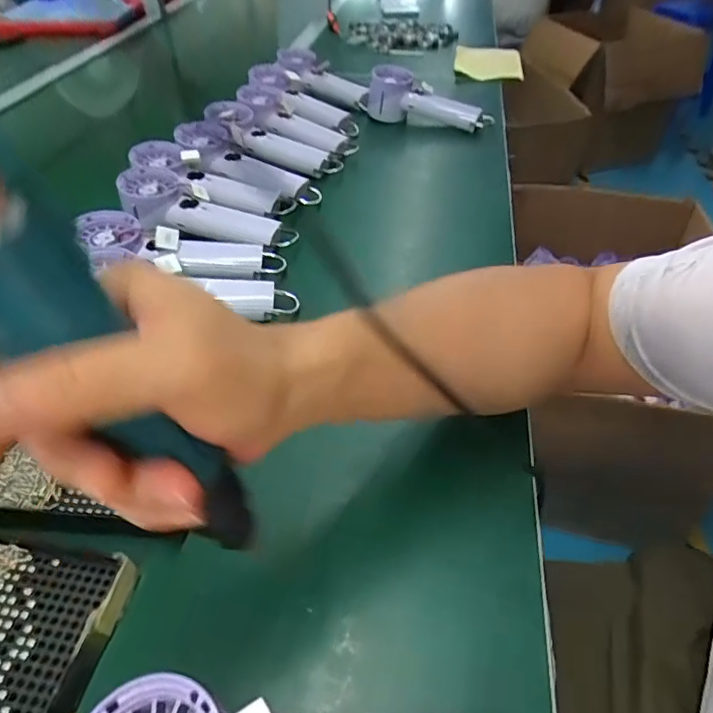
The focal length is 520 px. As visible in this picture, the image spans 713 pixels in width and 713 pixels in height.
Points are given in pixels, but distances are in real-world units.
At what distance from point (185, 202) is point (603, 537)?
1046 millimetres

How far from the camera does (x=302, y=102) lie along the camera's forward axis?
768 millimetres

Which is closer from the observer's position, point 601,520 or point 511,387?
point 511,387

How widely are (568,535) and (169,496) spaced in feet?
3.71

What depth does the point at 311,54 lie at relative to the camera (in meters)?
0.83

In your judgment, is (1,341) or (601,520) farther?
(601,520)

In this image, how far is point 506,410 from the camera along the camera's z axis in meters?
0.35

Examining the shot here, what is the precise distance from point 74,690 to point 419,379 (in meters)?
0.24

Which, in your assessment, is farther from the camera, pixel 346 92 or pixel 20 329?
pixel 346 92

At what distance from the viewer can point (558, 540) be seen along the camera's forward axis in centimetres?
112.2

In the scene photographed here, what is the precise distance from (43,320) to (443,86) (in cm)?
102.3

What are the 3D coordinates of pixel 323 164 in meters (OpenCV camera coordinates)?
(-0.042, -0.248, 0.668)

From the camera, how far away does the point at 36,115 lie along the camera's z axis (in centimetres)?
161.1

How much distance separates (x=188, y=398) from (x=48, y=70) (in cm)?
173.5

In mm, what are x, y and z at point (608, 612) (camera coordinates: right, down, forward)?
(232, 236, 476)

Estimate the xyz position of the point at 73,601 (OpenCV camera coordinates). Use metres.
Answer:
(-0.159, 0.137, 0.290)

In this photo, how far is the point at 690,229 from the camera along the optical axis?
1.32 metres

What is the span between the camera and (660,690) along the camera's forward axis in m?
0.36

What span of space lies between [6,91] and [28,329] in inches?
69.01

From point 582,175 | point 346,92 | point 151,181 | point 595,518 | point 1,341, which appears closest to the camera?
point 1,341

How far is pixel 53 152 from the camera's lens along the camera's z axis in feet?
5.57

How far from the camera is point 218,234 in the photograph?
0.56 metres

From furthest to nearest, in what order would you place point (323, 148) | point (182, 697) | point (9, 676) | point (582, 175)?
point (582, 175) → point (323, 148) → point (9, 676) → point (182, 697)
